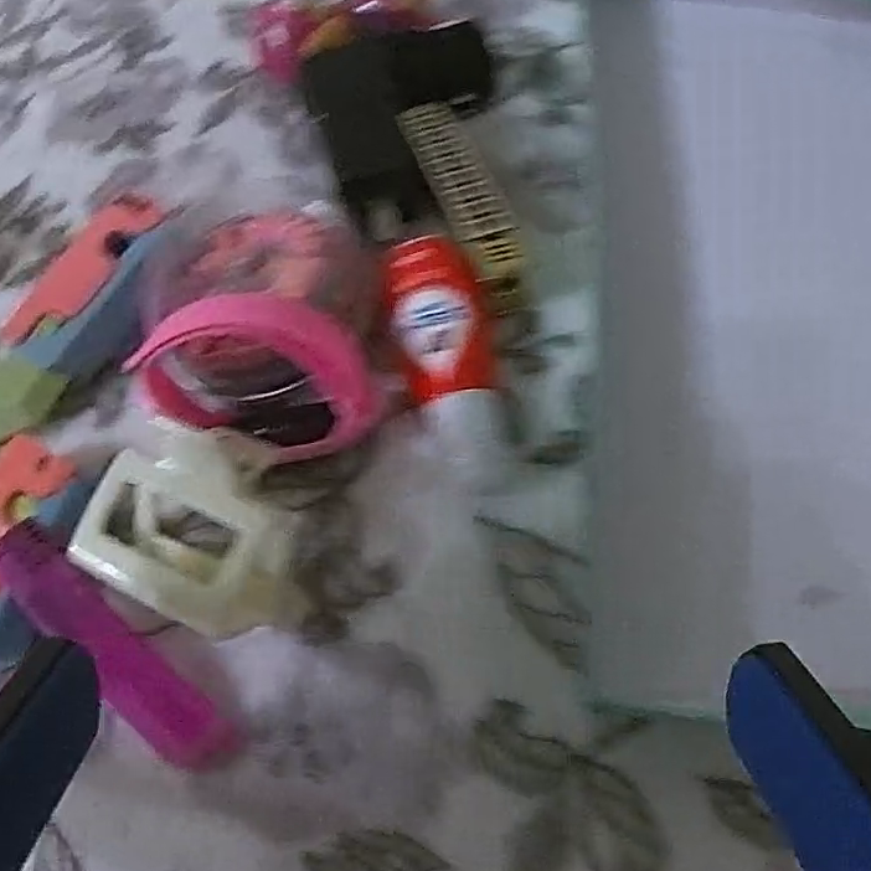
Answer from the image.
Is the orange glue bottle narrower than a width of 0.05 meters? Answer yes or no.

Yes

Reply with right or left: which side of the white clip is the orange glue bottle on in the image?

right

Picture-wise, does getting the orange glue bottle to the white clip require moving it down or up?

down

